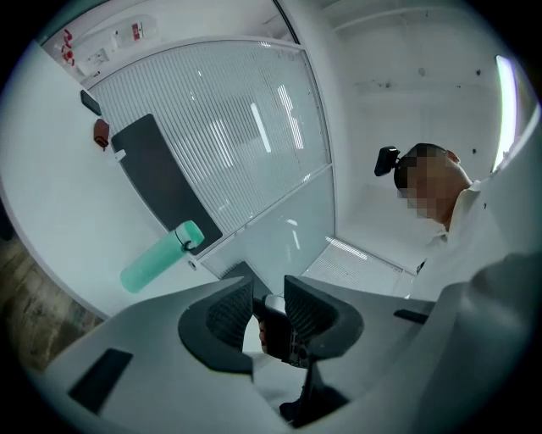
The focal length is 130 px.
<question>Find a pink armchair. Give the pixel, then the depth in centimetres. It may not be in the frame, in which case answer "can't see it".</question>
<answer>can't see it</answer>
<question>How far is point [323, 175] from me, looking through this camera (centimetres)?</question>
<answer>133.6 centimeters</answer>
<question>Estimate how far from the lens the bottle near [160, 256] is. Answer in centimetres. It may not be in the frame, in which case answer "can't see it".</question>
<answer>20.8 centimeters</answer>
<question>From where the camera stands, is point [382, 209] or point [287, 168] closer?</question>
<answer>point [287, 168]</answer>
